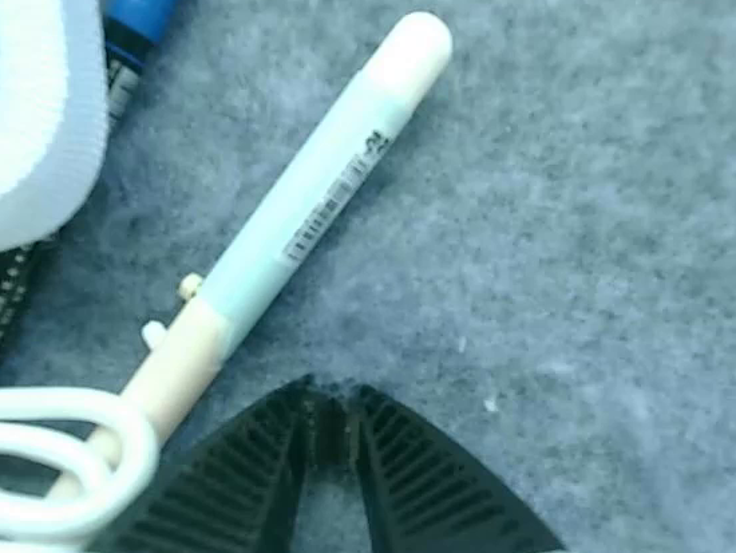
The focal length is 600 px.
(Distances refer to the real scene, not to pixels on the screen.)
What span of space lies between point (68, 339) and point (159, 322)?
0.019m

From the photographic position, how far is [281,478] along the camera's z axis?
0.092m

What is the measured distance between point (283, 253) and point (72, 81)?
0.041m

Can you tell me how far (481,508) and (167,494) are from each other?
0.045m

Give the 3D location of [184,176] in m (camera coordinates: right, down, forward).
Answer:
(-0.035, -0.019, 0.116)

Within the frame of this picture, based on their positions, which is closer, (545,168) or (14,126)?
(14,126)

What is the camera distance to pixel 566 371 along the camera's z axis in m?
0.114

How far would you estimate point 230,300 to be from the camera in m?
0.108

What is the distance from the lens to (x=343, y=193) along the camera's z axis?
0.108 m

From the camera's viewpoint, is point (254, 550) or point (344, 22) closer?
point (254, 550)

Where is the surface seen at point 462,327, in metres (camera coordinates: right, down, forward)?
(0.018, 0.010, 0.115)

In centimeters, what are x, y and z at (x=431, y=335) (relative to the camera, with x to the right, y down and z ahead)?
(1.2, 1.1, 11.5)

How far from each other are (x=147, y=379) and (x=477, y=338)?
0.061 meters

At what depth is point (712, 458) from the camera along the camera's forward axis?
0.114m

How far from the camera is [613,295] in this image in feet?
0.371

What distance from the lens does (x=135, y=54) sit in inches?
4.28

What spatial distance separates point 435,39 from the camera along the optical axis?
0.105 m

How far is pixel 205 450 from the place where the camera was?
95 mm

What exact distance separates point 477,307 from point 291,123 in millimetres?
49

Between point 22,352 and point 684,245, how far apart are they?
0.129 metres
